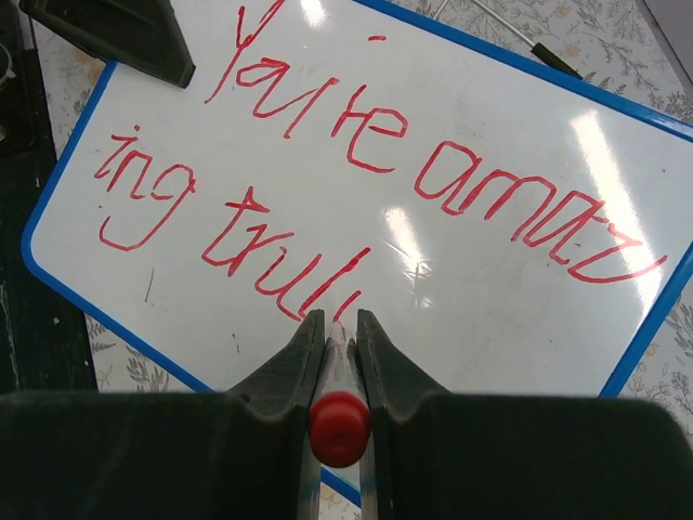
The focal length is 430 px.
(1) What's the z-distance of point (642, 349) from the camera?
Solution: around 17.2 cm
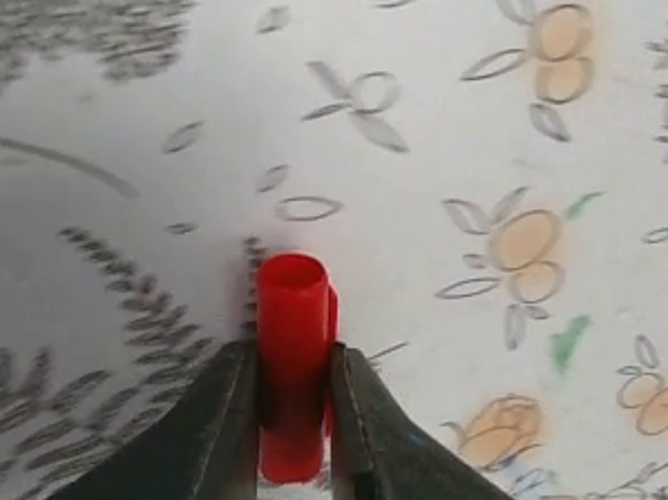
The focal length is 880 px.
(2) What's the z-distance of point (112, 43) from the camera?
Solution: around 11.9 cm
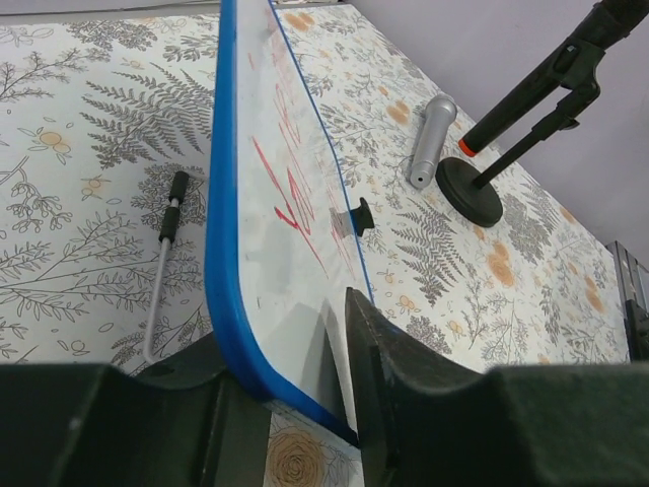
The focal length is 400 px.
(3) What's the z-distance of point (296, 24) from the camera?
Solution: around 58.1 cm
